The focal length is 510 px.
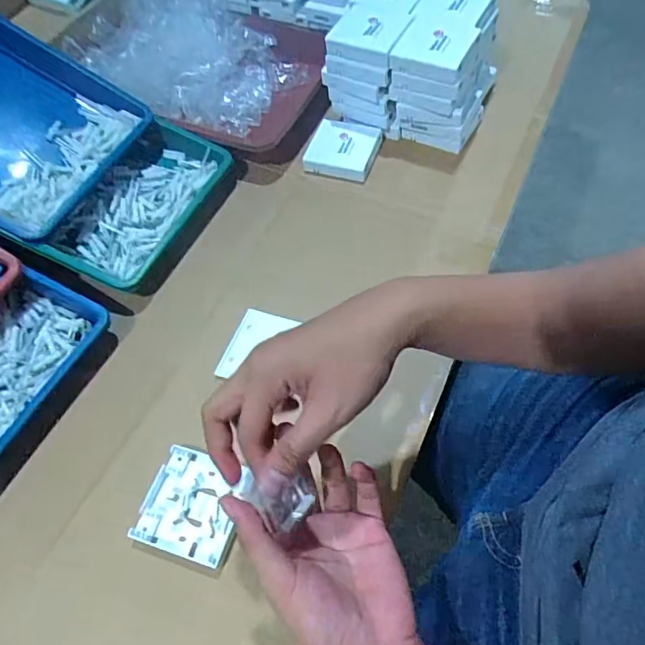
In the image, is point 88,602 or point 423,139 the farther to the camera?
point 423,139

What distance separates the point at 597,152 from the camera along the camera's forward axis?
1.66 meters

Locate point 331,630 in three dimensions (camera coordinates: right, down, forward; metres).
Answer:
(0.006, 0.182, 0.297)

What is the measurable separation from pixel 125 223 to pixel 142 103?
163mm

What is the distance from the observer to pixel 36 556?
45.8cm

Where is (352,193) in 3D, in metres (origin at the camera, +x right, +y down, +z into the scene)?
(0.039, -0.167, 0.656)

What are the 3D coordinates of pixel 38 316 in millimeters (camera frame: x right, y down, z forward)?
(-301, -7, 556)

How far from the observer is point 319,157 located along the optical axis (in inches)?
26.03

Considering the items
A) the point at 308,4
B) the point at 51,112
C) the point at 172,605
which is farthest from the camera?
the point at 308,4

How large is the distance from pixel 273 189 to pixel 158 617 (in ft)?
1.61

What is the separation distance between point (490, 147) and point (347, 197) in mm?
211

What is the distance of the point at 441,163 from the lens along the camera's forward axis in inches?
25.99

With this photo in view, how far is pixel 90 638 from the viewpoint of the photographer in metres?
0.43

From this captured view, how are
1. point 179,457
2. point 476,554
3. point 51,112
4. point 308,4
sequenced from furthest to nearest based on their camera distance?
point 308,4, point 51,112, point 179,457, point 476,554

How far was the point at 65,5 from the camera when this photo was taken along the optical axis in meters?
0.72

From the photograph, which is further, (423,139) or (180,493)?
(423,139)

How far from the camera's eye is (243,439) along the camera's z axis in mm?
317

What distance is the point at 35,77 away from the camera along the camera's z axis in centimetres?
62.3

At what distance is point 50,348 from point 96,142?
0.872 feet

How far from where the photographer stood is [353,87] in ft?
2.09

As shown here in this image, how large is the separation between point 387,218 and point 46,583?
513 millimetres

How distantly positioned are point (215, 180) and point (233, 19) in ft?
0.91

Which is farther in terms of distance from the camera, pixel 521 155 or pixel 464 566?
pixel 521 155
